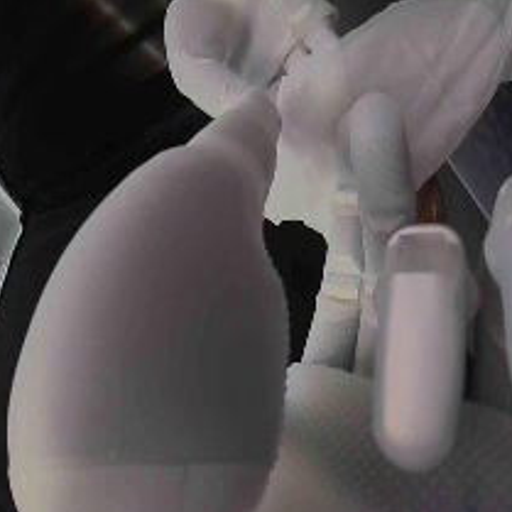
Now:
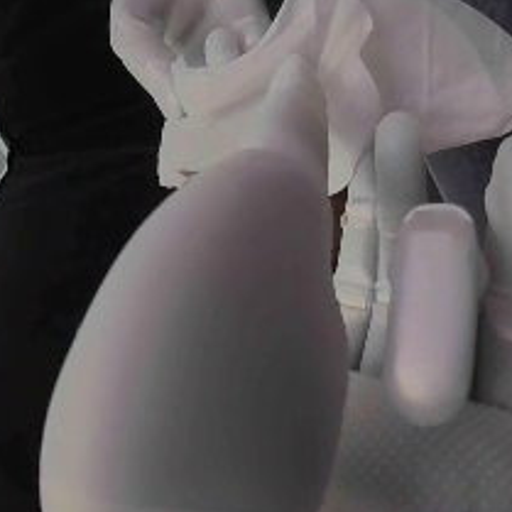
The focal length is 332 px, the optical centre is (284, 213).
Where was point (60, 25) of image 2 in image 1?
[56, 78]
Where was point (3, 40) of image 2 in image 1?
[2, 104]
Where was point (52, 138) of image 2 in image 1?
[63, 189]
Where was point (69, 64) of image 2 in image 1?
[71, 114]
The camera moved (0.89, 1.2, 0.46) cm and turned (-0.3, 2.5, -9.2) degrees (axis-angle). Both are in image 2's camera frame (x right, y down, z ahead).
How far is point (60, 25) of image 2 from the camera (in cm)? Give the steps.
Match in image 1: (56, 78)
Lens distortion: too large to triangulate
Estimated depth ≈ 97.0 cm
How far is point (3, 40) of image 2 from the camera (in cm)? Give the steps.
Match in image 1: (2, 104)
Lens distortion: too large to triangulate
Estimated depth ≈ 96.7 cm
